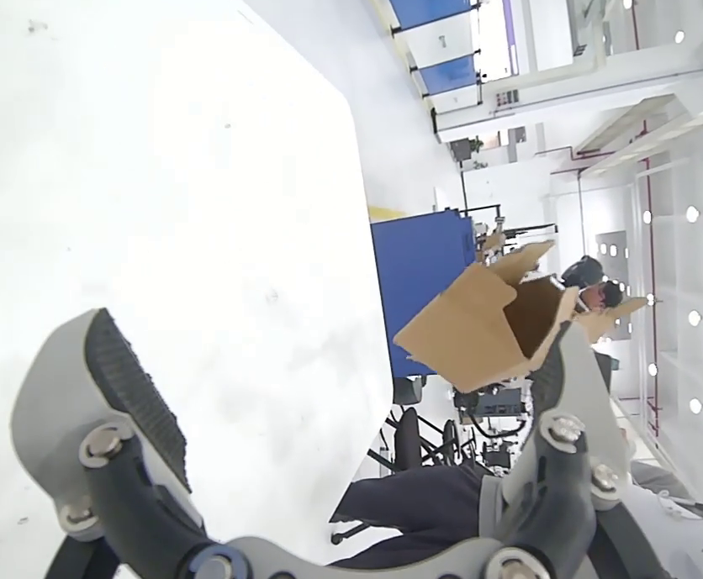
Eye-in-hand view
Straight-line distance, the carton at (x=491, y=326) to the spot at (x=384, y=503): 104 centimeters.
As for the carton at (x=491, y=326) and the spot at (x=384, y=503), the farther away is the spot at (x=384, y=503).
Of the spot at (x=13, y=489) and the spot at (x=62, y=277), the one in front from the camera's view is the spot at (x=13, y=489).
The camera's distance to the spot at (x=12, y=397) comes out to 18 centimeters.
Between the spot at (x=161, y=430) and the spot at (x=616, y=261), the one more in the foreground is the spot at (x=161, y=430).
